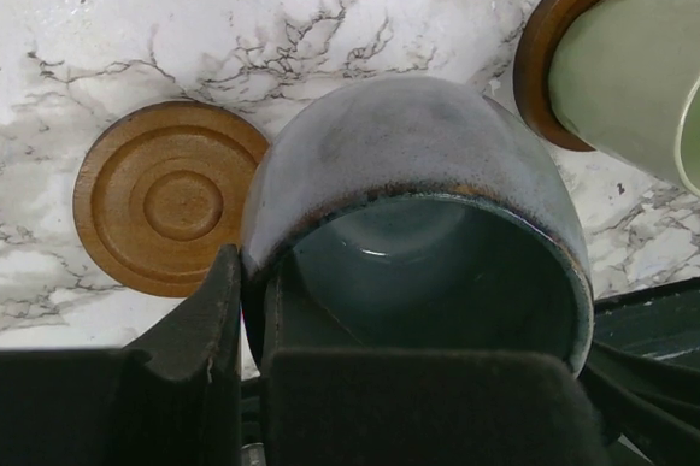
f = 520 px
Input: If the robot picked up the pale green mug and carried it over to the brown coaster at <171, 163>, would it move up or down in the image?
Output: down
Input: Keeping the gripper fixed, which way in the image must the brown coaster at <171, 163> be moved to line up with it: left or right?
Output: right
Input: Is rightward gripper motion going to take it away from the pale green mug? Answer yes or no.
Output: no
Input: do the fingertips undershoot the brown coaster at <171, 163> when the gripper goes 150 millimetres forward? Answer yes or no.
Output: no
